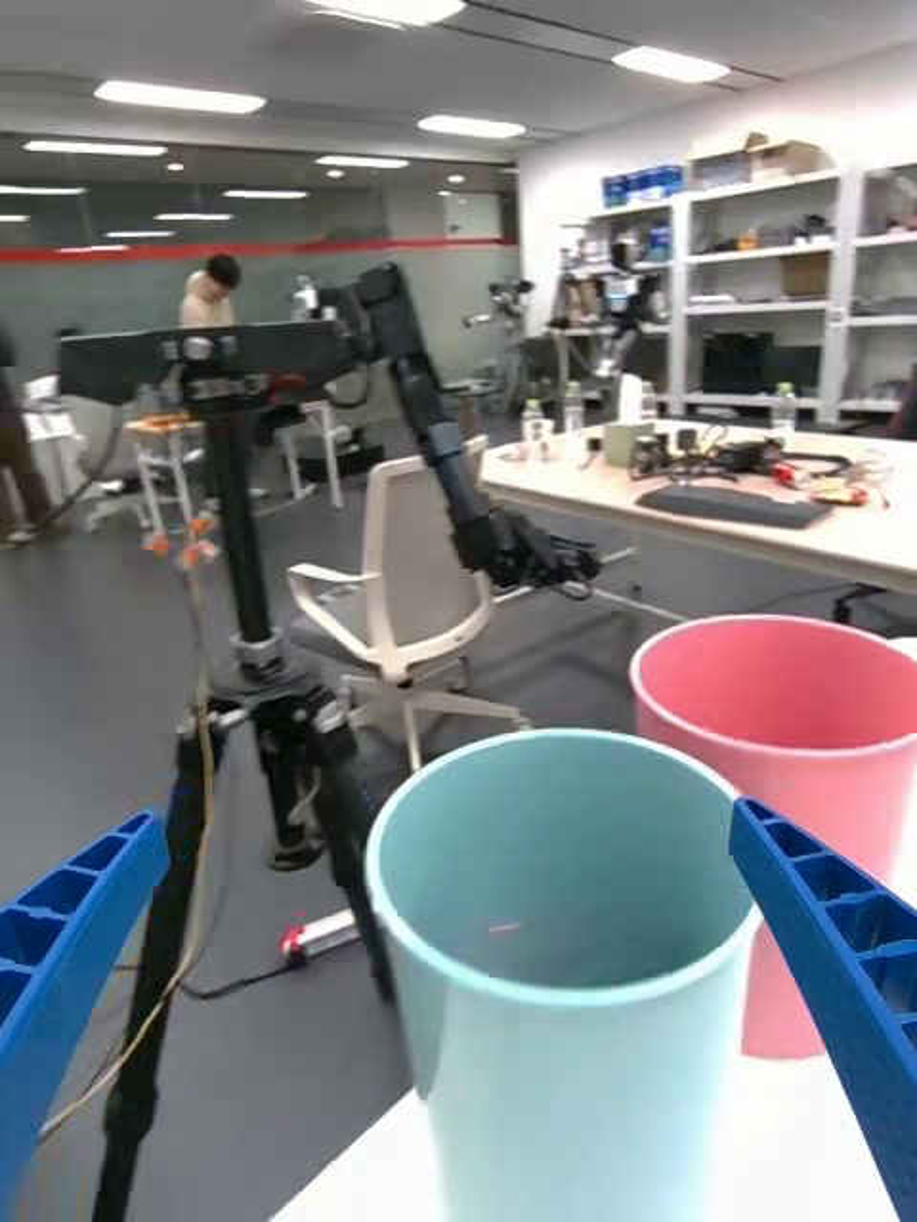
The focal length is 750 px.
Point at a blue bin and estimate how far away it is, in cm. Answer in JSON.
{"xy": [572, 965], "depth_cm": 41.0}
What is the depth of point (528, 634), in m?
3.001
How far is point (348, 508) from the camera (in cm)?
515.2
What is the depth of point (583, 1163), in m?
0.278
